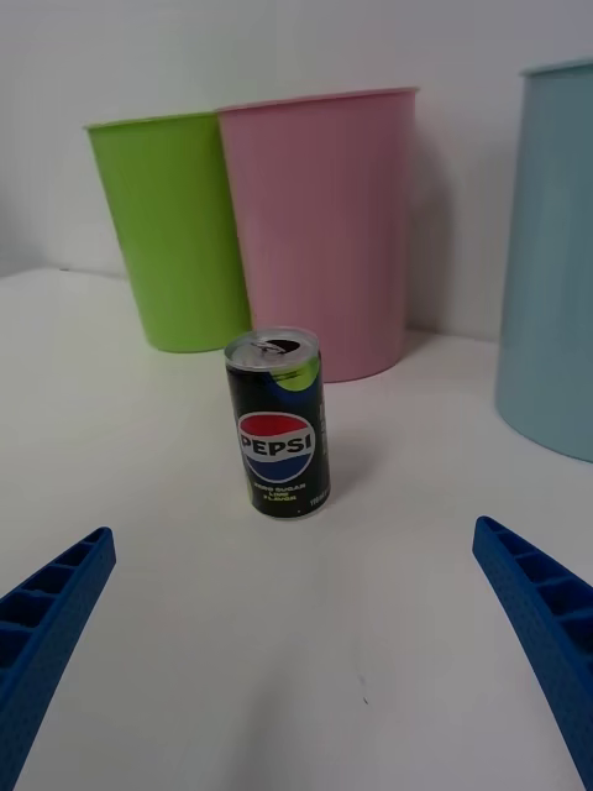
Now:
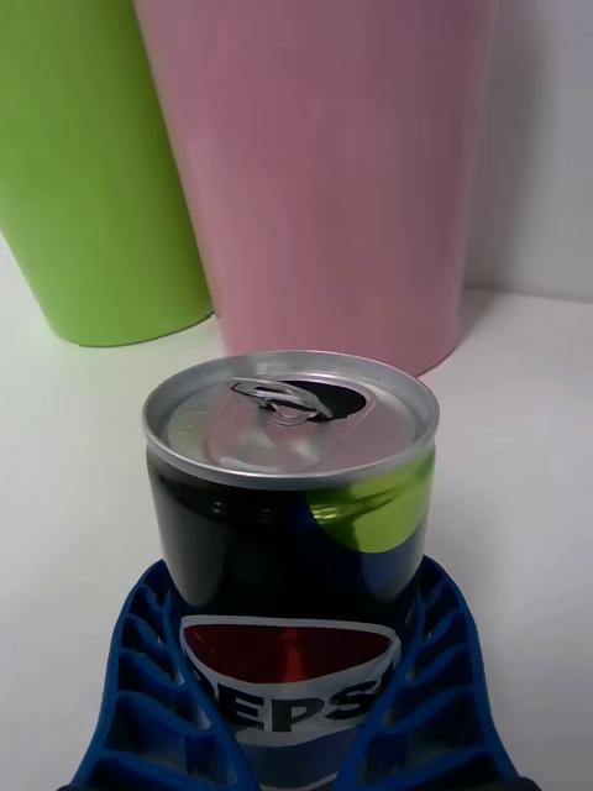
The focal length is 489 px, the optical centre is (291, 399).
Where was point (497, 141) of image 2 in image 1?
[427, 242]
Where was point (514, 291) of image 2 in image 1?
[444, 333]
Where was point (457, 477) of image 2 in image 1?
[376, 421]
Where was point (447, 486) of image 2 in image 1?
[370, 424]
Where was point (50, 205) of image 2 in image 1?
[162, 266]
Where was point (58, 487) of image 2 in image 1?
[156, 419]
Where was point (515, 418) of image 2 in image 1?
[418, 397]
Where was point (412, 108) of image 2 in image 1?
[356, 230]
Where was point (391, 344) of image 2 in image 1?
[350, 352]
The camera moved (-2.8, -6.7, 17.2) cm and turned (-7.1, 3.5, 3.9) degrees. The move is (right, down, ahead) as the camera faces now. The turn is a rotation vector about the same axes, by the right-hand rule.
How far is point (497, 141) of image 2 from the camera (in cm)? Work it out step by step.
In image 1: (427, 242)
Lens distortion: small
Corrected for the turn = (427, 242) rotated by (7.1, -3.5, -3.9) degrees = (388, 167)
Parallax in x = 388 - 497 = -109 px
Pixels from centre = 388 - 291 = 97 px
Depth = (focal length * move right - pixels from centre * move ahead) / parallax = (489 * (-2.8) - 97 * 17.2) / (-109) = (-1369.2 - 1668.4) / (-109) = -3037.6 / (-109) = 27.9 cm
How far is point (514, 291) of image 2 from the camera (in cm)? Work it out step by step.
In image 1: (444, 333)
Lens distortion: small
Corrected for the turn = (444, 333) rotated by (7.1, -3.5, -3.9) degrees = (408, 262)
Parallax in x = 408 - 514 = -106 px
Pixels from centre = 408 - 291 = 117 px
Depth = (focal length * move right - pixels from centre * move ahead) / parallax = (489 * (-2.8) - 117 * 17.2) / (-106) = (-1369.2 - 2012.4) / (-106) = -3381.6 / (-106) = 31.9 cm
